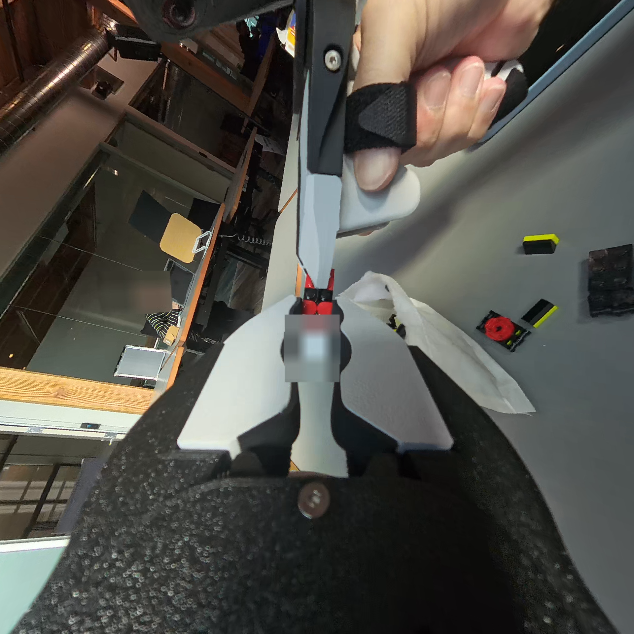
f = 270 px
Q1. Looking at this photo, would you say the spot at (182,96) is nearer to the camera than the spot at (478,172)?
A1. No

Q2. Of the two, the spot at (67,247) and the spot at (466,96), which is closest to the camera?
A2. The spot at (466,96)

Q3. The spot at (436,235) or the spot at (394,110), which one's closer?
A3. The spot at (394,110)

Q4. depth from camera for the spot at (579,315)
A4. Around 15.0 cm

